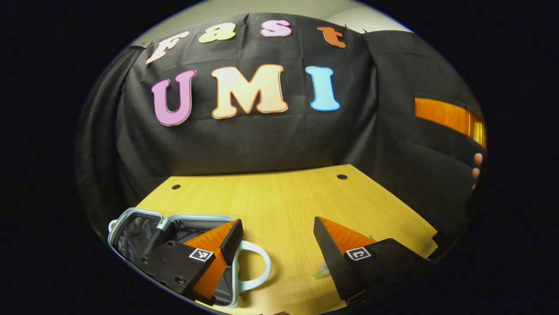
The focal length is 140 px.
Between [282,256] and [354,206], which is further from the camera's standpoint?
[354,206]

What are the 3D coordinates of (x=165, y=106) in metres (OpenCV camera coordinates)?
(-0.562, -0.309, 0.472)

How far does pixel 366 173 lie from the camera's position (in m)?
0.641

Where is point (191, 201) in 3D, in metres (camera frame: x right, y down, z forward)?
(-0.324, 0.168, 0.425)

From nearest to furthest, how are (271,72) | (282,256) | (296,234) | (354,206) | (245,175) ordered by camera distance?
(282,256), (296,234), (354,206), (271,72), (245,175)

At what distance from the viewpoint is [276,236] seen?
287 millimetres

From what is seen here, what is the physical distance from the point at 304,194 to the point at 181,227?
1.306ft

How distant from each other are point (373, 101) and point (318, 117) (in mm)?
350

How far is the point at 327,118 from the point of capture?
1.903 feet

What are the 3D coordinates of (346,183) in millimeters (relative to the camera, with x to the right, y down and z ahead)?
(267, 102, 496)

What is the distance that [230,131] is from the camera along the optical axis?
0.570 metres

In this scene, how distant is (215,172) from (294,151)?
0.408m

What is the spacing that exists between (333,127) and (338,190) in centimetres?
33.2

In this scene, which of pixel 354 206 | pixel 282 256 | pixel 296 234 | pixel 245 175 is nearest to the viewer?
pixel 282 256

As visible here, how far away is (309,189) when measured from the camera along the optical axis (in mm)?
487

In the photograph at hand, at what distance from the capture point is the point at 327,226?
0.371 ft

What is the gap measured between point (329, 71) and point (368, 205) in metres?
0.657

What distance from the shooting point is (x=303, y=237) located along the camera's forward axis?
0.282m

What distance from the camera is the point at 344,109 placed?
0.570 meters

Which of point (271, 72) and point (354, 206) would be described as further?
point (271, 72)

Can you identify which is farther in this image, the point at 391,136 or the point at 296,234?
the point at 391,136

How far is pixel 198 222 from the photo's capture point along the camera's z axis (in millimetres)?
260

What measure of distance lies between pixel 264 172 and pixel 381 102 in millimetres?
754
